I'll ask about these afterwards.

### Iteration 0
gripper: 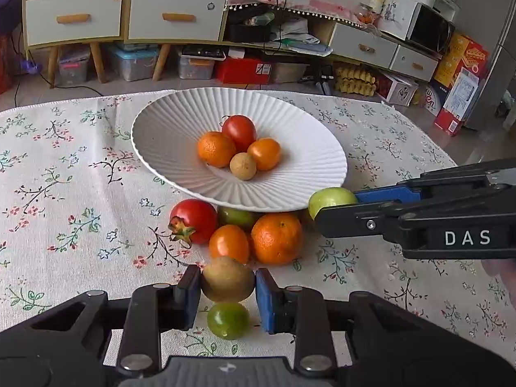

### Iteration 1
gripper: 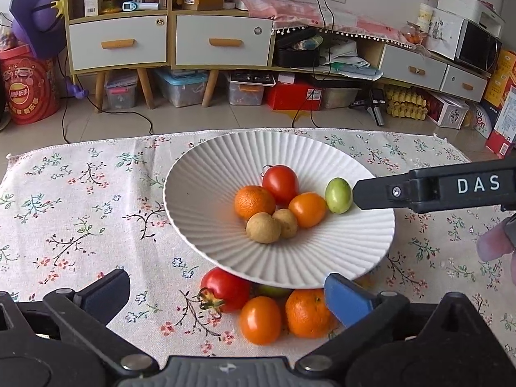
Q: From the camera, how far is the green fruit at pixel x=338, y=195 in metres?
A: 0.267 metres
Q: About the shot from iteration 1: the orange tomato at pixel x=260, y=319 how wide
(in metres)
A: 0.030 metres
